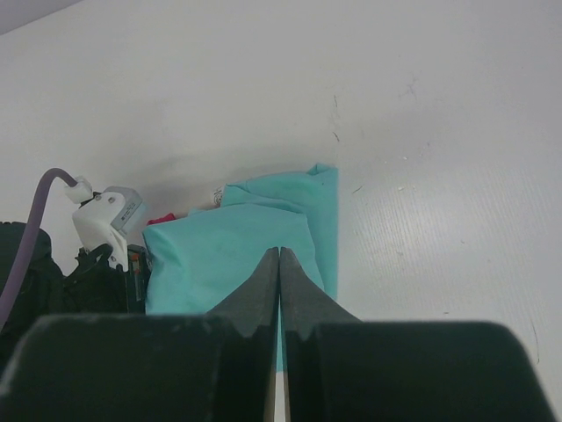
Prompt: Camera-to-point at (437, 266) range? Answer in a sentence.
Response: The camera sees the point at (437, 266) at a depth of 15.5 in.

Prompt: Camera-to-point at (108, 83) range? Answer in a sentence.
Response: The camera sees the point at (108, 83) at a depth of 18.3 in.

Prompt: Camera-to-point at (198, 326) range? Answer in a sentence.
Response: The camera sees the point at (198, 326) at a depth of 1.3 in.

Prompt: Camera-to-point at (349, 22) range? Answer in a sentence.
Response: The camera sees the point at (349, 22) at a depth of 16.0 in.

Prompt: Camera-to-point at (407, 56) range? Answer in a sentence.
Response: The camera sees the point at (407, 56) at a depth of 15.5 in.

Prompt: Camera-to-point at (414, 106) range? Answer in a sentence.
Response: The camera sees the point at (414, 106) at a depth of 15.5 in.

Prompt: From this vantage point, how far off is the point at (346, 18)? Answer in a sentence.
Response: The camera's distance to the point at (346, 18) comes out to 16.0 in.

Prompt: How far would I have to move to get from the point at (437, 266) to the point at (108, 83) in a straight line? Reply in plain English.
Response: Straight-line distance, the point at (437, 266) to the point at (108, 83): 19.1 in.

